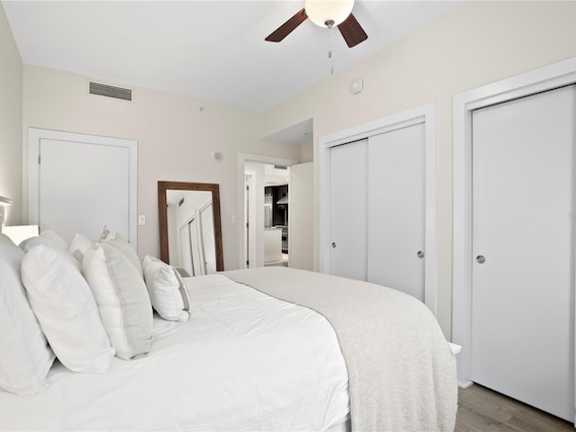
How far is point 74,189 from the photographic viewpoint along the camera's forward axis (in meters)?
3.22

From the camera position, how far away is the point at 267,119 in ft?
14.6

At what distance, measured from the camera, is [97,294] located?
1.11m

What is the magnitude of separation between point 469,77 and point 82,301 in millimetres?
2635

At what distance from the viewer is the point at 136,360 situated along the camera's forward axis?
3.50 feet

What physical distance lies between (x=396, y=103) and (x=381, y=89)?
223mm

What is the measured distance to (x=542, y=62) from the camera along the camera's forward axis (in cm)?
195

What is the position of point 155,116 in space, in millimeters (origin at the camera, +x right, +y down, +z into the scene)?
(-1544, -1162, 3663)

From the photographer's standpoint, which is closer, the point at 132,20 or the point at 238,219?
the point at 132,20

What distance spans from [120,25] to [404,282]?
3094 mm

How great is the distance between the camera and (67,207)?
10.4ft

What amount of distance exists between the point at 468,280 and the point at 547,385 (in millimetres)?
725

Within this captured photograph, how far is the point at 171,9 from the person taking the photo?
2230mm

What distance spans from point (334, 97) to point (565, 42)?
1879 mm

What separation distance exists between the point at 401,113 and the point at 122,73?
2.76m

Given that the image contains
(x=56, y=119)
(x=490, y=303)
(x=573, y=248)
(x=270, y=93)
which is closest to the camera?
(x=573, y=248)

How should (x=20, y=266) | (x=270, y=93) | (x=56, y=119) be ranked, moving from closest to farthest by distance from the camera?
(x=20, y=266) < (x=56, y=119) < (x=270, y=93)

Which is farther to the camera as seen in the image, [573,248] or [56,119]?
[56,119]

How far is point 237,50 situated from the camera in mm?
2808

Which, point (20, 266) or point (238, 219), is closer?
point (20, 266)

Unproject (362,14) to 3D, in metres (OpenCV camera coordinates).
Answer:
(0.54, -1.48, 2.36)

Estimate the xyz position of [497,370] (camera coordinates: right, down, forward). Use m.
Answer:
(1.43, 1.06, 2.22)

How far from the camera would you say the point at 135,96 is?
11.6ft
